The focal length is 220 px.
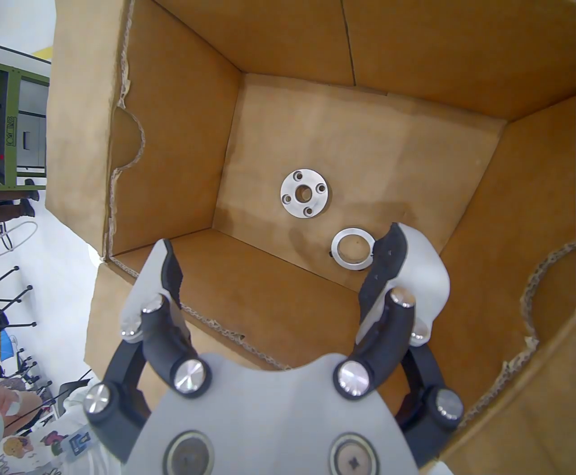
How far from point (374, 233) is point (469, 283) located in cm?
10.3

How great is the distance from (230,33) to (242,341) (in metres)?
0.254

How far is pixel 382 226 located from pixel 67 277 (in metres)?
2.545

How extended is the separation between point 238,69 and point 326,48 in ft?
0.450

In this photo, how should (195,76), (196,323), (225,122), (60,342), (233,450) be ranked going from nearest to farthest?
(233,450), (196,323), (195,76), (225,122), (60,342)

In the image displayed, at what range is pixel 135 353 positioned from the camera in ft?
0.245

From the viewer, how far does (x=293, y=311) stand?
19.6 centimetres

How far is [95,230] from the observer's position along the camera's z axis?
19.4 cm

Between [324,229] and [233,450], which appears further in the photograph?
[324,229]

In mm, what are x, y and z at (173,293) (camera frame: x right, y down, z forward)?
(-47, 28, 94)

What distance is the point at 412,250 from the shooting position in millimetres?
80

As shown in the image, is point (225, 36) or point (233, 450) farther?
point (225, 36)

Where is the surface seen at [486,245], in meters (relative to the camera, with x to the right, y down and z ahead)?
(0.156, 0.012, 0.148)

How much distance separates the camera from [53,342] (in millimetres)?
2092

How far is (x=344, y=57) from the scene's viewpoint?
17.3 centimetres

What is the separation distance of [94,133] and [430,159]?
12.16 inches

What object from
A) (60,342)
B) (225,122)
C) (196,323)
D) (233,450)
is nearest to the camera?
(233,450)

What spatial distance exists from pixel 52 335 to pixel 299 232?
10.491 feet

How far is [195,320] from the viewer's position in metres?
0.163

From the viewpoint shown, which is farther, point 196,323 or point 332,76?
point 332,76

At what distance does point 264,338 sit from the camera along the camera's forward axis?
160 mm

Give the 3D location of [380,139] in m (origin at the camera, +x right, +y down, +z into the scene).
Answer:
(0.108, -0.095, 0.221)

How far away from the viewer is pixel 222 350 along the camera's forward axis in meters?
0.152
